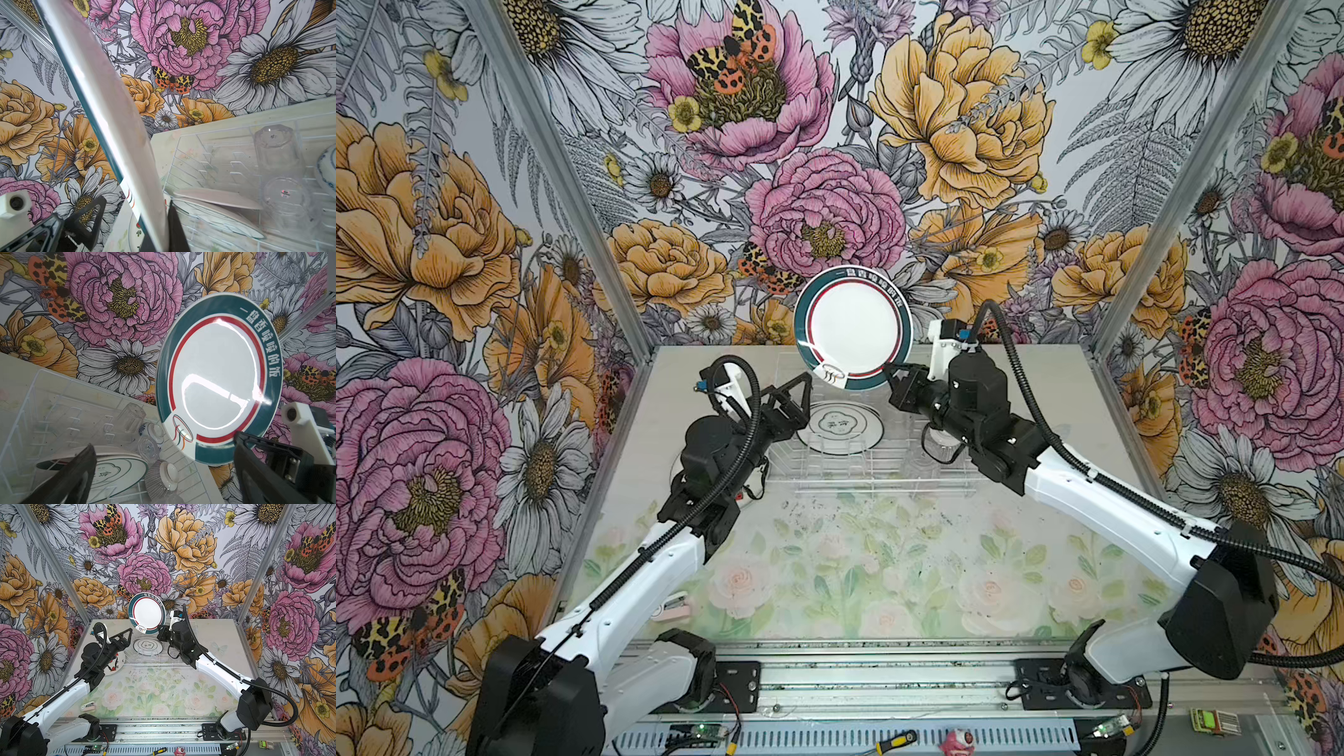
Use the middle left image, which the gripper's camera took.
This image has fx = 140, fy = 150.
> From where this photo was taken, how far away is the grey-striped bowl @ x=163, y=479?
Around 390 millimetres
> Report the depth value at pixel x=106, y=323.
Around 433 millimetres
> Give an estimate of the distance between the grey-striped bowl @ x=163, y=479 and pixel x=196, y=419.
Around 292 millimetres
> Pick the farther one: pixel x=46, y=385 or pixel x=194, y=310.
Pixel x=46, y=385
